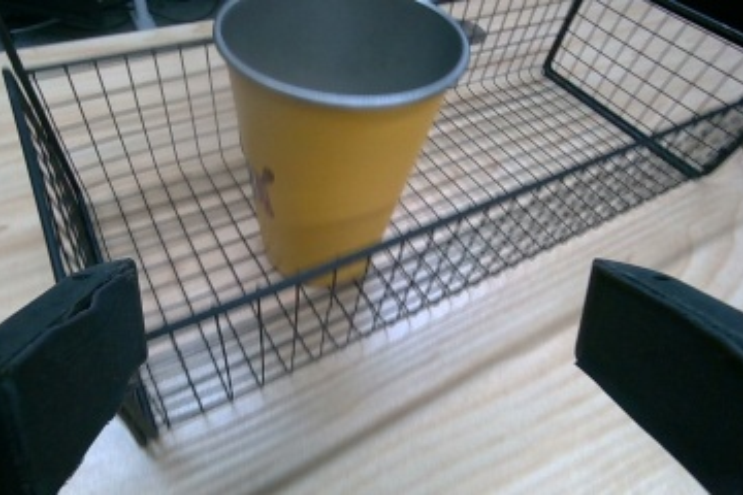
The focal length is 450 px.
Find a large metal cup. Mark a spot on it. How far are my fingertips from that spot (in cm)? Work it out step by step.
Where the fingertips would meet: at (354, 277), depth ≈ 11.4 cm
Large metal cup: at (347, 67), depth ≈ 19.8 cm
Ahead = object depth − fingertip depth = 19.8 − 11.4 = 8.4 cm
Right of the fingertips ≈ 0.4 cm
Down from the fingertips ≈ -8.8 cm
Straight-line distance = √(ahead² + right² + down²) = √(8.4² + 0.4² + (-8.8)²) = 12.2 cm
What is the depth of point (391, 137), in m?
0.141
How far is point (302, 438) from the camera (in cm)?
17.8
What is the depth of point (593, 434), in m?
0.188
